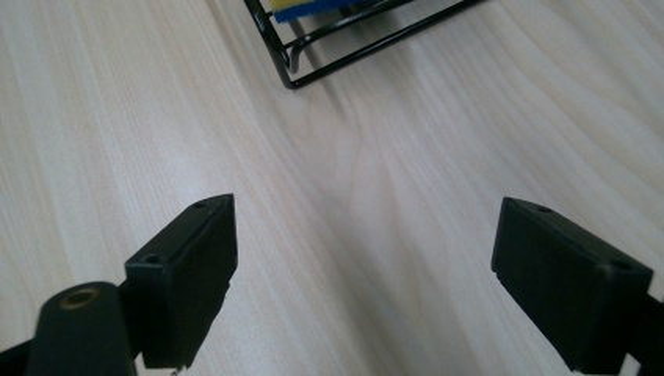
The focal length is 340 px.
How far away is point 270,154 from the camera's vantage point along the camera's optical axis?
166 mm

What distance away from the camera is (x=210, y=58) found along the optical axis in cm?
18.1

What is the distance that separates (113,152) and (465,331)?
0.613 ft

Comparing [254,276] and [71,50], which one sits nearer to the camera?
[254,276]

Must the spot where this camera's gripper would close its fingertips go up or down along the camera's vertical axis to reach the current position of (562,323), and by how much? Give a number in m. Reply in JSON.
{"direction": "down", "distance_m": 0.021}

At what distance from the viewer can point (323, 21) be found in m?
0.181

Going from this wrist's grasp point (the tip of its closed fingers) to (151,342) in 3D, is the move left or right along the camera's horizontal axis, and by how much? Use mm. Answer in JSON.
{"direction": "left", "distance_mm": 40}

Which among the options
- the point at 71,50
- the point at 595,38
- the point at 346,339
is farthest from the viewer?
the point at 71,50

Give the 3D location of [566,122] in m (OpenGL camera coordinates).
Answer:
(0.109, 0.030, -0.157)

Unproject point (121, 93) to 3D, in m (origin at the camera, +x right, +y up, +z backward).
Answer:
(-0.112, 0.051, -0.181)

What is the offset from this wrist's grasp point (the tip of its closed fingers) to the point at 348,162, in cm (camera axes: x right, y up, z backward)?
(-0.1, 1.9, -4.9)

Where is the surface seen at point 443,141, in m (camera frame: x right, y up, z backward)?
(0.053, 0.022, -0.160)

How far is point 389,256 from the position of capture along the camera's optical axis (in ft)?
0.491

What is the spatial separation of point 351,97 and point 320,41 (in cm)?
3.7

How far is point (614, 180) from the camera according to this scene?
149mm

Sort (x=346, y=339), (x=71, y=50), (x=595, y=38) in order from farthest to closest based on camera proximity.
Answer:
1. (x=71, y=50)
2. (x=595, y=38)
3. (x=346, y=339)

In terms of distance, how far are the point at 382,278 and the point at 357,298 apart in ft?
0.046

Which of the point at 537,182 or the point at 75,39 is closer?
the point at 537,182

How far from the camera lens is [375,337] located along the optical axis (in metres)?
0.143

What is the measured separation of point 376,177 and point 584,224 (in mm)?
92

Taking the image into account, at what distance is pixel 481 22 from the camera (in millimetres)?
172

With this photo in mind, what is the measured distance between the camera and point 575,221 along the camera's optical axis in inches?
5.76

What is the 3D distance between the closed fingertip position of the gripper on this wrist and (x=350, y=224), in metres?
0.043

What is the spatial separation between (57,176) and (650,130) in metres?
0.285

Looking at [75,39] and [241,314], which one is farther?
[75,39]

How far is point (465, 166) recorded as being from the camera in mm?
156

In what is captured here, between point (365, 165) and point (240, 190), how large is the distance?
6.1 cm
